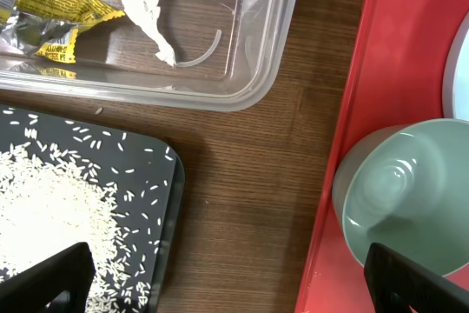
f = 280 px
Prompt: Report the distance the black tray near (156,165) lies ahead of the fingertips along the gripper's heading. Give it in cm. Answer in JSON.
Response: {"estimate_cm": 12}

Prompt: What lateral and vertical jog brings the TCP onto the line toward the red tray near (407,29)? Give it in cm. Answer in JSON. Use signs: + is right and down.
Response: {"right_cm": 13, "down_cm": -7}

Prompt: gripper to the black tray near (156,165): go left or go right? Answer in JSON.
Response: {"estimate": "left"}

